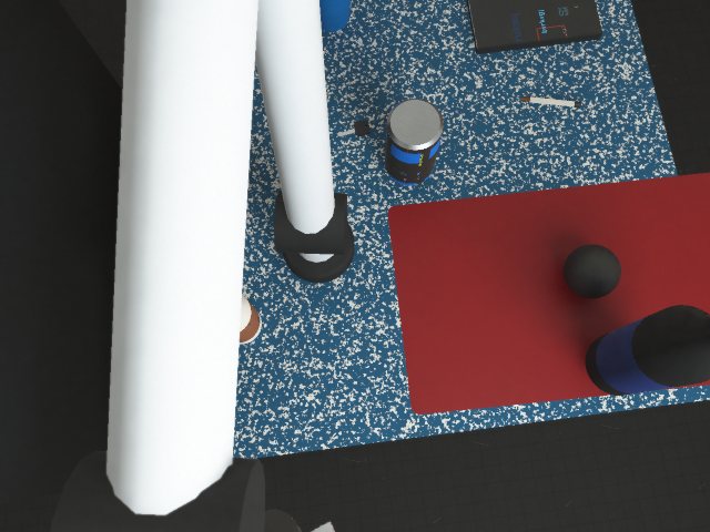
Camera distance of the can at pixel (x=412, y=141)? (Unit: centimetres) Reply in plain English.
Answer:
About 76.7 cm.
Compare the pencil at pixel (x=551, y=101) with the bottle at pixel (x=672, y=348): which one is closer to the camera? Reply in plain English.
Answer:
That would be the bottle.
Work out how far the spot at pixel (x=464, y=21) is from the camera's viewpoint. (Unit: centimetres) Reply in plain English.
Answer:
About 94.2 cm.
